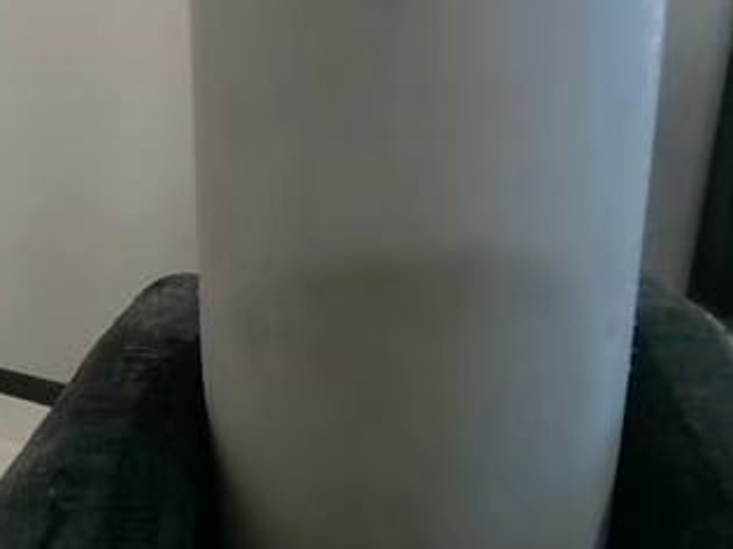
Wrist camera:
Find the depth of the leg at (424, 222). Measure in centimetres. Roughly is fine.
6 centimetres or so.
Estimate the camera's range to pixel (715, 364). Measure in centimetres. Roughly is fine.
Looks like 7 centimetres.
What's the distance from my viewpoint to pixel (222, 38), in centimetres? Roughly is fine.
Estimated at 6 centimetres.
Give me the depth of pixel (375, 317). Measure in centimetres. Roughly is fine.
6 centimetres, roughly.
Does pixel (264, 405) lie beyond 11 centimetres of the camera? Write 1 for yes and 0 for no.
0
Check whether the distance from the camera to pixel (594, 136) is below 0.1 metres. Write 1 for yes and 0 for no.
1
